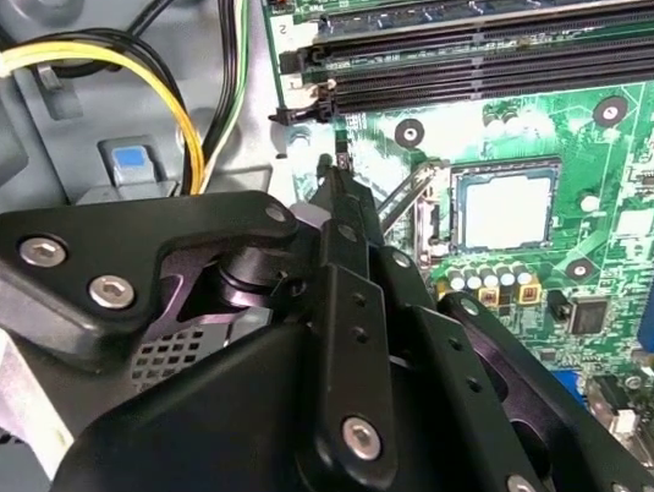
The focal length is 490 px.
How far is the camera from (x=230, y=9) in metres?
0.162

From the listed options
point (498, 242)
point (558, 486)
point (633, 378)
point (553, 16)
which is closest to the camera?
point (558, 486)

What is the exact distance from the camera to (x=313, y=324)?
3.54 inches

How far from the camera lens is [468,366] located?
0.305 feet

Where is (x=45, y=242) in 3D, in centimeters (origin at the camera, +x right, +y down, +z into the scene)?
(-4.3, 0.0, 7.3)

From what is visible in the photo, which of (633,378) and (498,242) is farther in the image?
(633,378)

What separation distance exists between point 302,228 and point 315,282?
0.027 meters

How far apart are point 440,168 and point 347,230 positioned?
0.283 ft

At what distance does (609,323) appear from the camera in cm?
24.5

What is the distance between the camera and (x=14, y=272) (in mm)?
65

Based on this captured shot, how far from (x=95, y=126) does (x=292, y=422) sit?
179 millimetres

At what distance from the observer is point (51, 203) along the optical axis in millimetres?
215

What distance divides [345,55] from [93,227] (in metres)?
0.119

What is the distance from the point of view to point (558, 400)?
4.04 inches

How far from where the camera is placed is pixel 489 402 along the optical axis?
0.281 ft

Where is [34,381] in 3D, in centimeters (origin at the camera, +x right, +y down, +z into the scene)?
(-4.1, 1.9, 6.6)

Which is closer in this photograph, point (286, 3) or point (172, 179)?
point (286, 3)

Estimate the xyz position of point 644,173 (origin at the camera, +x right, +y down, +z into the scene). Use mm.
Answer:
(129, -30, 199)

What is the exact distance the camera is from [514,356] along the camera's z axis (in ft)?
0.371

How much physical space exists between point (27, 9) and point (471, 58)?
167 millimetres

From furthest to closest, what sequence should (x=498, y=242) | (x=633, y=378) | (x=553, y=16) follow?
(x=633, y=378), (x=498, y=242), (x=553, y=16)

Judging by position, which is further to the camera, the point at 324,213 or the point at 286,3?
the point at 286,3

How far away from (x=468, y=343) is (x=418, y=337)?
11 mm
